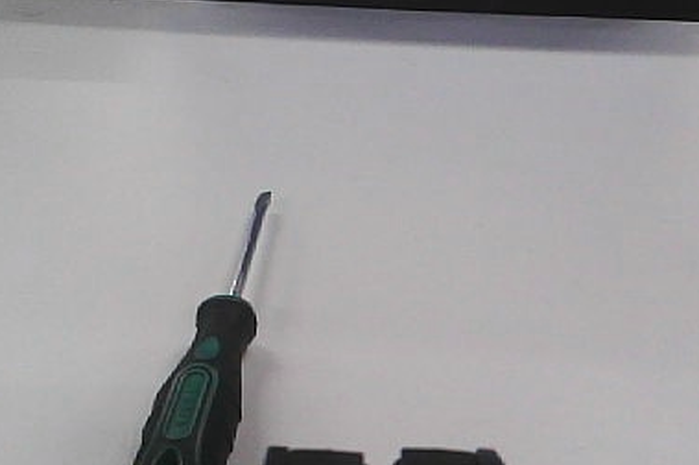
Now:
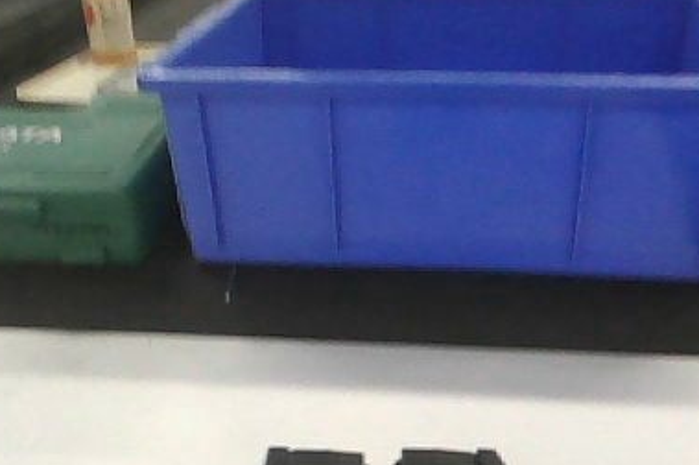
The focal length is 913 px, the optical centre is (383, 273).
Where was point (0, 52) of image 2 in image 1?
out of view
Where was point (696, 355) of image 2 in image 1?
[685, 20]
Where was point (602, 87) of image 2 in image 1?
out of view
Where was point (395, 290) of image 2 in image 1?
out of view
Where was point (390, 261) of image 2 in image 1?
out of view
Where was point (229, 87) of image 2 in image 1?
out of view
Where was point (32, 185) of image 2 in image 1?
out of view
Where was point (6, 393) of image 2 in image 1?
out of view
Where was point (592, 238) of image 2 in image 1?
out of view
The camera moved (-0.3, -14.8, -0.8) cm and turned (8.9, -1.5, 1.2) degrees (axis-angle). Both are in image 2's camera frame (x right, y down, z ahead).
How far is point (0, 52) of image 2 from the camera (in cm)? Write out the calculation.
In image 1: out of view, so can't triangulate
Estimated depth ≈ 122.4 cm
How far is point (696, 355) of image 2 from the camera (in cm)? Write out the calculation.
In image 1: (685, 20)
Lens distortion: small
With the camera's turn undone = (685, 20) rotated by (-8.9, 1.5, -1.2) degrees = (698, 160)
Disparity in y = 160 - 355 = -195 px
Pixels from centre = 160 - 273 = -113 px
Depth = (focal length * move down - pixels from centre * move ahead) / disparity = (913 * (-14.8) - (-113) * (-0.8)) / (-195) = (-13512.4 - 90.4) / (-195) = -13602.8 / (-195) = 69.8 cm
